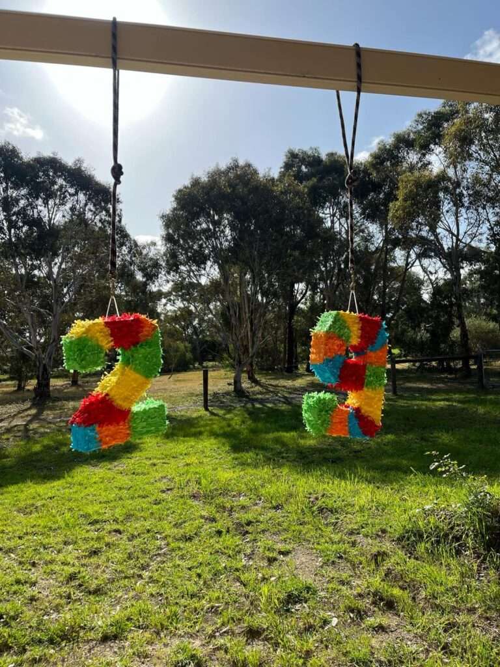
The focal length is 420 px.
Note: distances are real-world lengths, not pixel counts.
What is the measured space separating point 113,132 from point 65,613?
8.59 ft

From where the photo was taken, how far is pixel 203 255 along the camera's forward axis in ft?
41.7

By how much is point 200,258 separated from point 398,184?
308 inches

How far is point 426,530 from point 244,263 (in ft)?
34.4

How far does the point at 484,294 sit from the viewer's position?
1792cm

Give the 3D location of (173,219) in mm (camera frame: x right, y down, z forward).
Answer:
(-2264, -3382, 12477)

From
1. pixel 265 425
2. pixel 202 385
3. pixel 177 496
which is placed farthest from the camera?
pixel 202 385

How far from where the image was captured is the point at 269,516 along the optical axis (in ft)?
12.1

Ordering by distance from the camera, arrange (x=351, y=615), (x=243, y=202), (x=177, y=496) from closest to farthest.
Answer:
(x=351, y=615) < (x=177, y=496) < (x=243, y=202)

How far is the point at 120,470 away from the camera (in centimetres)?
529

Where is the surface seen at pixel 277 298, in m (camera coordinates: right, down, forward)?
(0.99, -1.25, 15.14)

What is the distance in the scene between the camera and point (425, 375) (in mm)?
18219

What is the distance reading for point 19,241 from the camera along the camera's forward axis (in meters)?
12.9

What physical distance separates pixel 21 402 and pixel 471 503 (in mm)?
14268

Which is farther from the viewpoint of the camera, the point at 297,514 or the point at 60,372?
the point at 60,372

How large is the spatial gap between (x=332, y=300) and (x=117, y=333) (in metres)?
17.4

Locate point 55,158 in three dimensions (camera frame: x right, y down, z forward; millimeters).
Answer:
(-6006, -5384, 12984)

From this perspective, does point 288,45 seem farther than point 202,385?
No

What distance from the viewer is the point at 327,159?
1856 centimetres

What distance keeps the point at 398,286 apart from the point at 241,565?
19.9 meters

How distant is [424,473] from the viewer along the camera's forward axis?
181 inches

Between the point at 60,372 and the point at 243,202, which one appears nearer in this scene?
the point at 243,202

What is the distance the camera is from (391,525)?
3.32 metres
